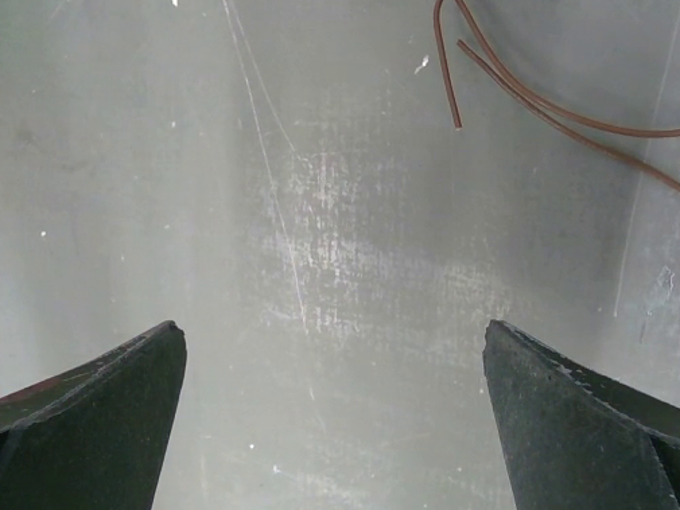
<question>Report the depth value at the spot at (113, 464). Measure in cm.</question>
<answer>It's 10.1cm away.</answer>
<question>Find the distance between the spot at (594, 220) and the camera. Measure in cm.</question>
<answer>The camera is 16.8cm from the spot at (594, 220).</answer>
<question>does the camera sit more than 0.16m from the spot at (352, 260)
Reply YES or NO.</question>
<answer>YES</answer>
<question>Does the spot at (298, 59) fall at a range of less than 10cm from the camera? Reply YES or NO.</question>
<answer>NO</answer>
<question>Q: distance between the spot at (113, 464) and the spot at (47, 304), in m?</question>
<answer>Around 0.253m.</answer>
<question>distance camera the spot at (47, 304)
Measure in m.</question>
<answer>0.317m, roughly.</answer>
